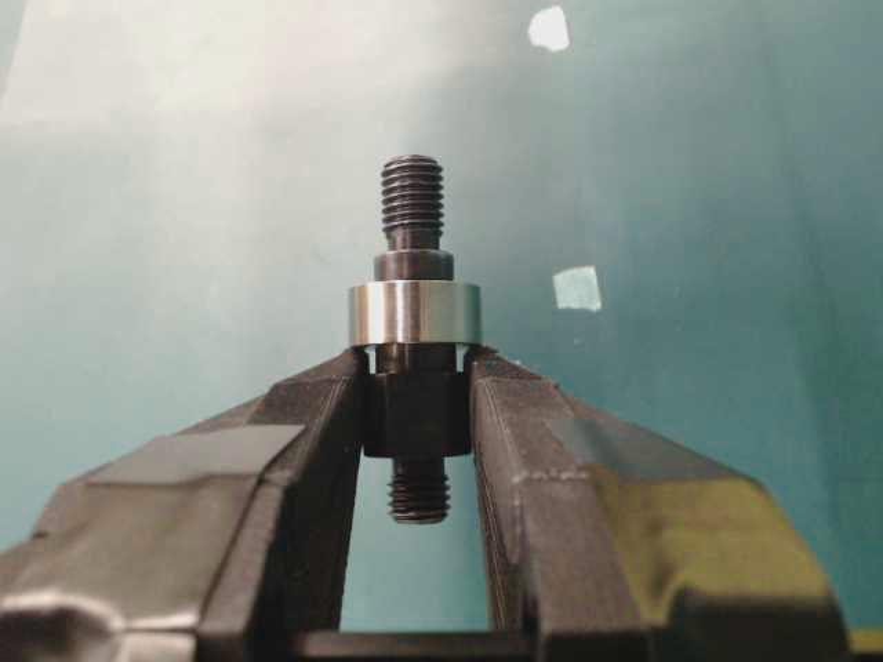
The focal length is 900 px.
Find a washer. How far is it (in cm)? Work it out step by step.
Location: (415, 312)
Opposite edges: (349, 313), (479, 313)
Size in the image = 479 − 349 = 130 px
Real size ≈ 2.3 cm
Depth = focal length × real size / size in the image = 900 × 2.3 / 130 = 15.9 cm
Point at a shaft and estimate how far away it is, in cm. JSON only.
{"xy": [415, 235], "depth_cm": 16.2}
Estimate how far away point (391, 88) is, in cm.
27.0
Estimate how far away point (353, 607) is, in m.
0.216
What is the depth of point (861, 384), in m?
0.216
